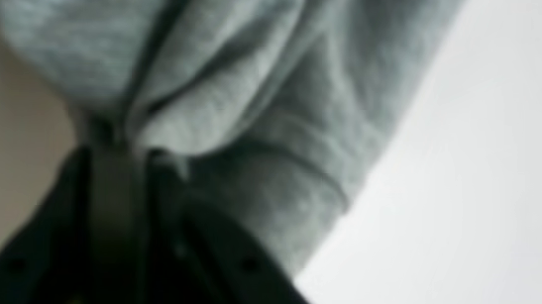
The image puts the spot at pixel <248, 297> at a depth of 7.6 cm.
In camera coordinates, the spot at pixel <456, 254> has a depth of 21.9 cm.
The distance from the camera to the spot at pixel <150, 47> is 12.2 cm.
The camera sees the spot at pixel <187, 9> at a depth of 12.3 cm.
